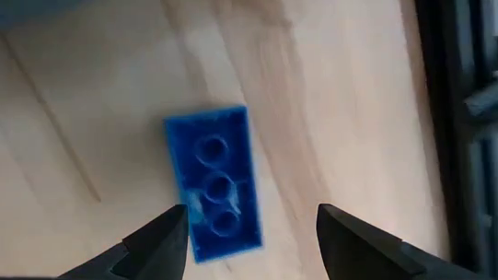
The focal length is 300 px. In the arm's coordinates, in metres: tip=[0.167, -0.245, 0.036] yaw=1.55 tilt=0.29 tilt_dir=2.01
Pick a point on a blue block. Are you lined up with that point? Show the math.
Blue block: pixel (218, 195)
Going straight down, the gripper lands at: (235, 199)
Error right in the image ≈ -0.007 m
Error up in the image ≈ 0.003 m
Image right, in the arm's axes = (cos(yaw), sin(yaw)) = (cos(1.55), sin(1.55)) = (0.021, 1.000)
Image up, in the arm's axes = (-sin(yaw), cos(yaw)) = (-1.000, 0.021)
Move = error right × image right + error up × image up = -0.007 × (0.021, 1.000) + 0.003 × (-1.000, 0.021) = (-0.003, -0.007) m
Target = tip + move = (0.167, -0.245) + (-0.003, -0.007) = (0.164, -0.252) m
Distance to move = √((-0.003)² + (-0.007)²) = 0.008 m
Lined up (within 0.02 m)? 0.008 < 0.02, so yes
